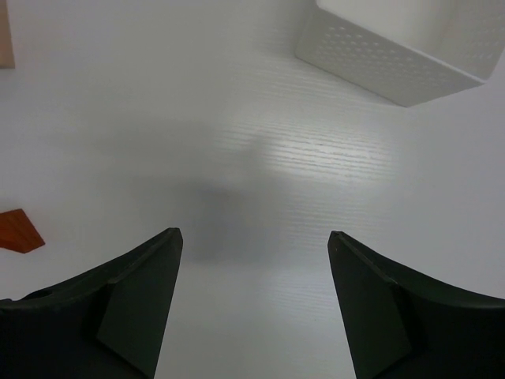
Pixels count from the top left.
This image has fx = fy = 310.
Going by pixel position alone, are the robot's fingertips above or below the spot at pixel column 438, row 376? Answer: above
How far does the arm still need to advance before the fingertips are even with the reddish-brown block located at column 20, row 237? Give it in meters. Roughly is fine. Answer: 0.08
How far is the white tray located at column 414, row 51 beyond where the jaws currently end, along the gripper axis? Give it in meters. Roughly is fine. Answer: 0.11
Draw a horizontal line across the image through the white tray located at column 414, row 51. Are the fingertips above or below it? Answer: below
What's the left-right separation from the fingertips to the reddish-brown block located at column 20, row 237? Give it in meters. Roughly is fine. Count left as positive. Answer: 0.22
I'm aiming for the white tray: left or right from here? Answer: right
